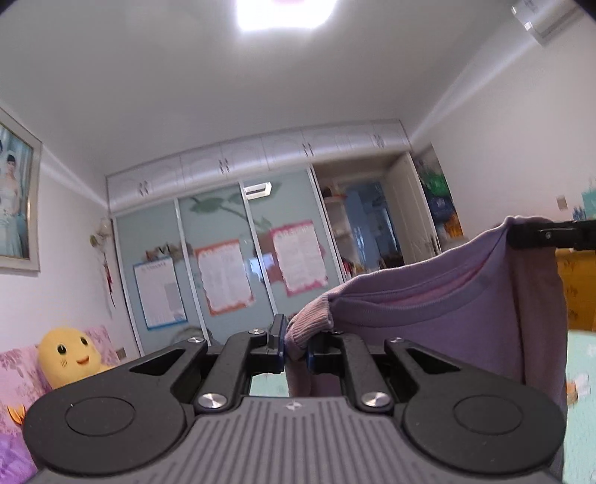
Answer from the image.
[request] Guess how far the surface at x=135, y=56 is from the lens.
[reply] 123.9 cm or so.
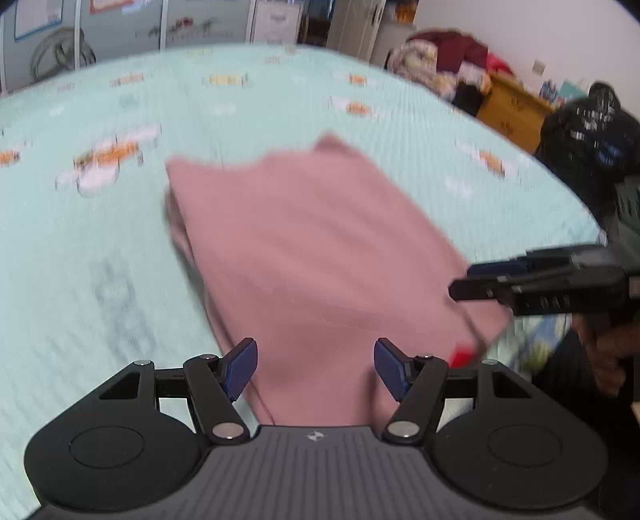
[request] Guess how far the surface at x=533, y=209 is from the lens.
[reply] 45.5 cm or so.
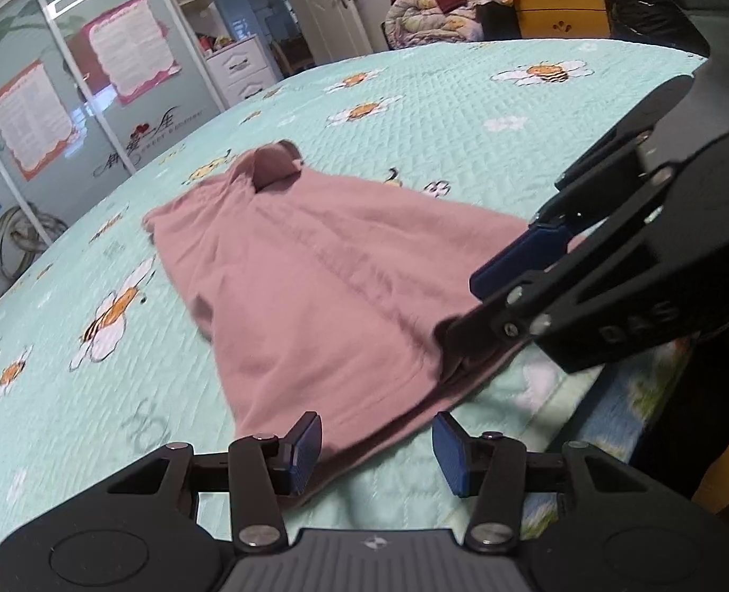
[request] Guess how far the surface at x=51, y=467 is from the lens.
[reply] 25.6 cm or so.
